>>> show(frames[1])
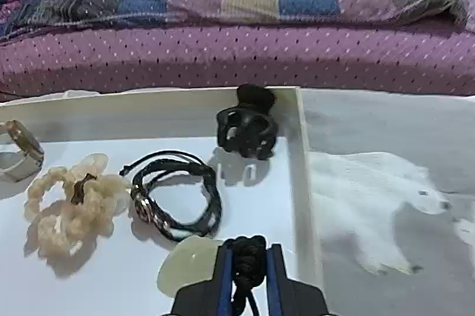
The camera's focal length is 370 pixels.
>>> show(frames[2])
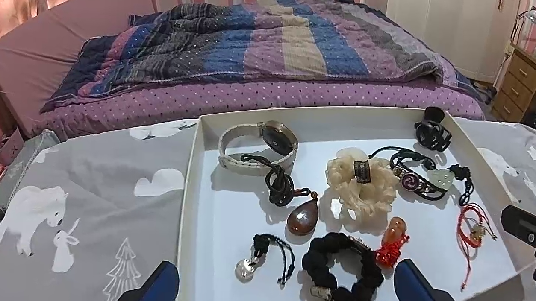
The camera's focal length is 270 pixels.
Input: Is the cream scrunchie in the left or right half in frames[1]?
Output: Left
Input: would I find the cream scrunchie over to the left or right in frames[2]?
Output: Right
